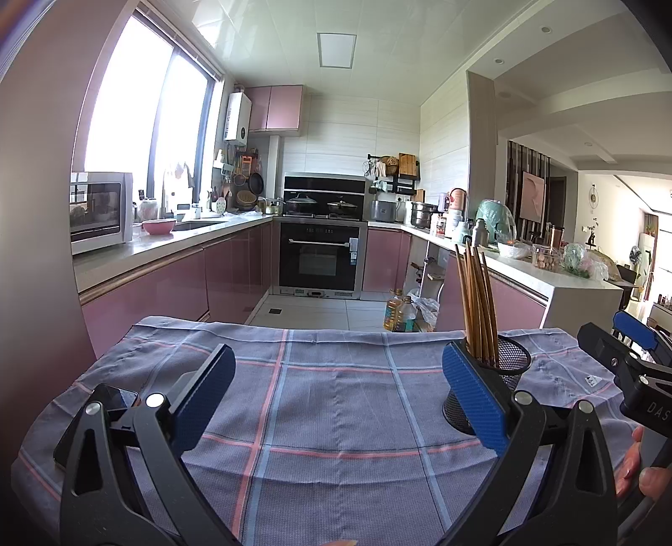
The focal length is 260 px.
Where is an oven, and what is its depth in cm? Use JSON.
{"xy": [320, 260], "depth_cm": 251.8}
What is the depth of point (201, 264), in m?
1.046
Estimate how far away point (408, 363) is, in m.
0.379
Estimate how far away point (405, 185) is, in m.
2.842
